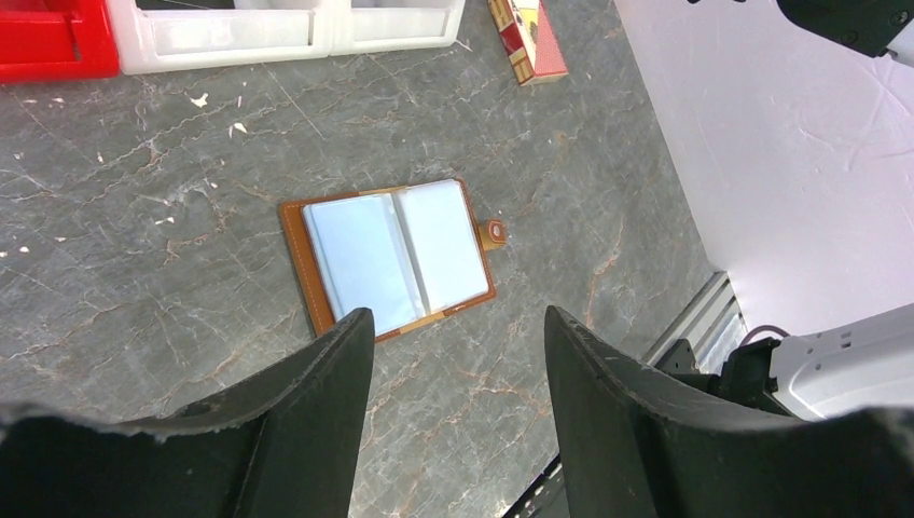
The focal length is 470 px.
Query: If the hand keeps moving straight where it points, how far until the fingertips are level with the leather at 300,242 in centimeters?
Result: About 11.5 cm.
Query: The leather at 300,242 left of the gripper?
Result: Yep
